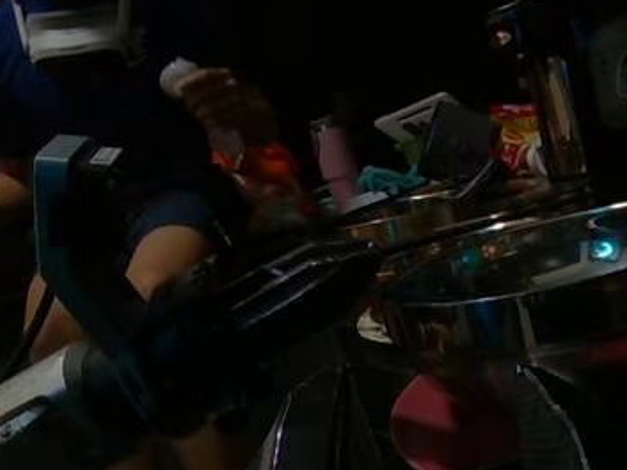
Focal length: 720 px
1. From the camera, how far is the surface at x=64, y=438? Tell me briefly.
Close to 317 mm.
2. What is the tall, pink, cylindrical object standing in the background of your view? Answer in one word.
Tumbler
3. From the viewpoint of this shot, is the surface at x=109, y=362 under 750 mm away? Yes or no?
yes
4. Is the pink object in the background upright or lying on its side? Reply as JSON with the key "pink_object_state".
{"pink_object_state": "upright"}
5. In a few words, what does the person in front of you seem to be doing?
Holding a small white object
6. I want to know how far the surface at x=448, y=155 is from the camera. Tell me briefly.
Maybe 1204 mm.
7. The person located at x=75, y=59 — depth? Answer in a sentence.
I'd estimate 1244 mm.
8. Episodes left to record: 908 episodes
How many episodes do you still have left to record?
You have 908 episodes left to record.
